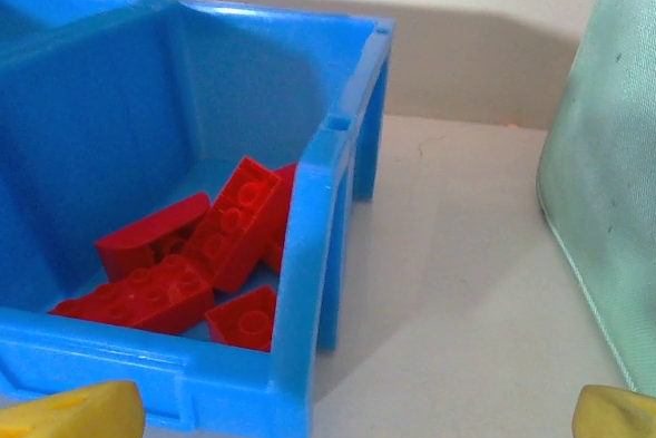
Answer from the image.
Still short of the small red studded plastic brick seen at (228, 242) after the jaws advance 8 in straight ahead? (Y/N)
N.
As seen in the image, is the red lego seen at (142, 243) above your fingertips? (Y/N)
Y.
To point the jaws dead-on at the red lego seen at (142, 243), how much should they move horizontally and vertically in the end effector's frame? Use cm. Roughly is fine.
Left 10 cm, then down 2 cm.
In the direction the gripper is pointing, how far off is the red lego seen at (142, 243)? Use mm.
119 mm.
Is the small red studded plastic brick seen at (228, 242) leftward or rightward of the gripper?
Left.
